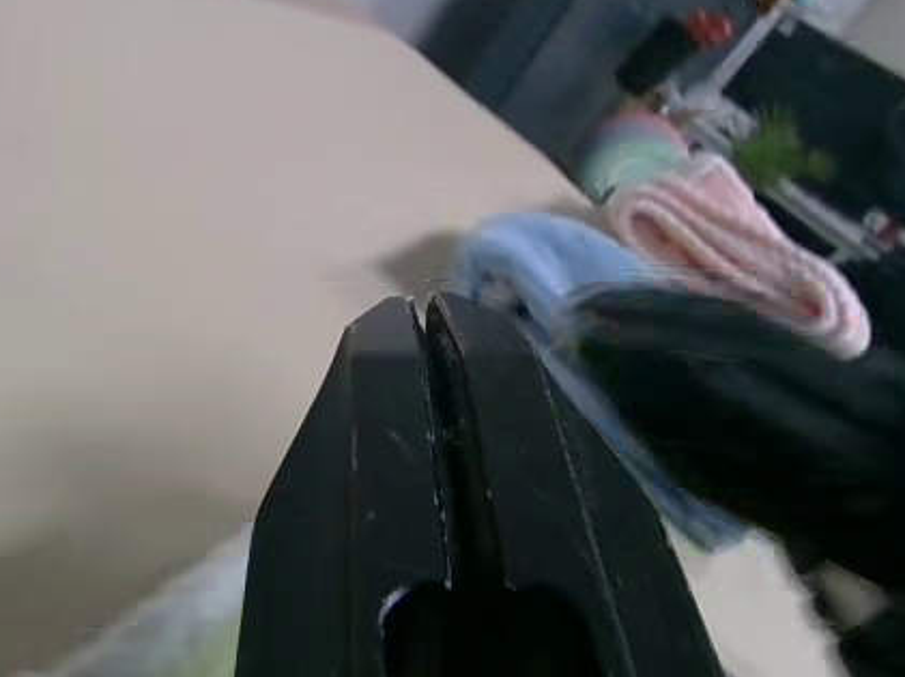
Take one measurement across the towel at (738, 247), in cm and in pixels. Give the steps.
Physical span: about 15.6 cm
Edges: (647, 182), (870, 341)
Apparent span = sqrt((870 - 647)^2 + (341 - 182)^2) = 274 px
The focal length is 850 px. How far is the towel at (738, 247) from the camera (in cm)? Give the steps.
Distance from the camera = focal length * physical span / apparent span = 850 * 15.6 / 274 = 48.4 cm
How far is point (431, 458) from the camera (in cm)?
6.8
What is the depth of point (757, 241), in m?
0.506
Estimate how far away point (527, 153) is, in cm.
68.7
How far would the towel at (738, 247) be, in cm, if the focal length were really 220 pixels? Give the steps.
Distance from the camera = focal length * physical span / apparent span = 220 * 15.6 / 274 = 12.5 cm
